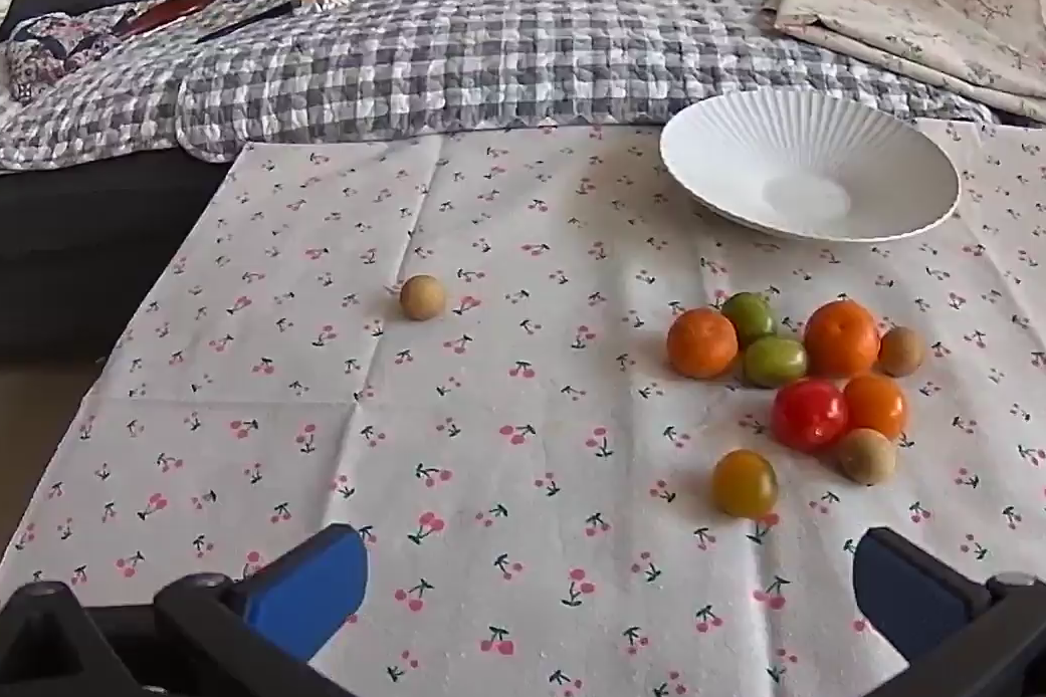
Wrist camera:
After turning this image 90 degrees to the left, is the brown round fruit at x=899, y=351 in the top or bottom half?
=> Top
Treating the image as a 2D array with row 0 at the bottom, is the yellow-orange tomato at x=744, y=483 in a higher-numbered row than the larger orange at x=842, y=337?
=> No
If the robot turned its wrist camera as little as possible so that the yellow-orange tomato at x=744, y=483 just slipped out of view, would it turn left or right?
=> Left
Is a small leftward camera yaw a good way to centre the brown round fruit at x=899, y=351?
=> No
Turned upside down by a half turn, would the image show the red tomato at x=809, y=413 in its left half?
=> Yes
Is it true that the part of the white ribbed plate at x=922, y=160 is anywhere but the right half of the image?
=> No
